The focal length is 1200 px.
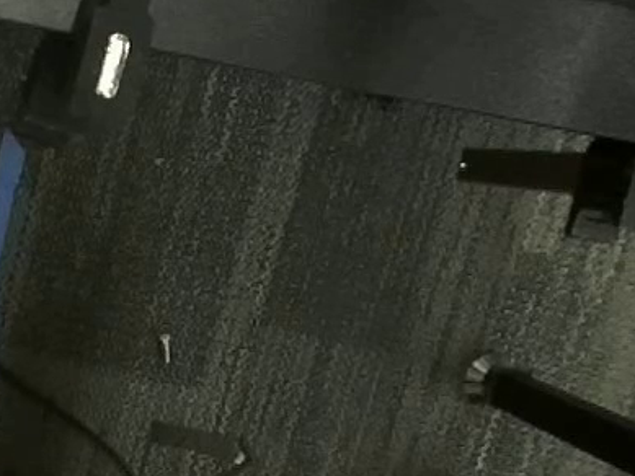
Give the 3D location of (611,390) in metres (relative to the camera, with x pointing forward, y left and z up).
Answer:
(1.405, -0.328, -0.176)

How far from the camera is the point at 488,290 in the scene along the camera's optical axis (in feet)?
4.383

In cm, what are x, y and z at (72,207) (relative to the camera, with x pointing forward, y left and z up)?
(117.8, 24.3, 3.1)

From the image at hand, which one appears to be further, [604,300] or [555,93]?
[604,300]

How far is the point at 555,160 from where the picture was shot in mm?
575

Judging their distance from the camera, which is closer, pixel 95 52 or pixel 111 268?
pixel 95 52

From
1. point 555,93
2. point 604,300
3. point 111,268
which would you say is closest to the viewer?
point 555,93

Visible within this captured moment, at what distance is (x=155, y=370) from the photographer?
1.227m

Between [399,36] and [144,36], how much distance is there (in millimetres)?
105

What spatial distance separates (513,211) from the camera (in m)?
1.333

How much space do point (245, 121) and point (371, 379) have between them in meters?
0.311

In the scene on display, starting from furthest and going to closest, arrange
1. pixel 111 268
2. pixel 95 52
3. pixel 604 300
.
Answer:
pixel 604 300, pixel 111 268, pixel 95 52

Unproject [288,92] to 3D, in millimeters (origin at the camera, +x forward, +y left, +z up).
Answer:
(1233, 32, 145)

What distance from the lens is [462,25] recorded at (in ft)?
1.424

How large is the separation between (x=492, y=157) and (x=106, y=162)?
0.620 meters

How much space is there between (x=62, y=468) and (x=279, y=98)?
1.442ft

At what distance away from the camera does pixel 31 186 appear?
3.812ft

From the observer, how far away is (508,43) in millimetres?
441

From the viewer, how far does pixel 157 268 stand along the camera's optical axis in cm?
121.4

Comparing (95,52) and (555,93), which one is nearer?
(95,52)

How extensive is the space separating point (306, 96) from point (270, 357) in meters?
0.271

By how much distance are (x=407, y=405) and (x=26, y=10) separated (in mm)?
988

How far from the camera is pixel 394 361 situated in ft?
4.303
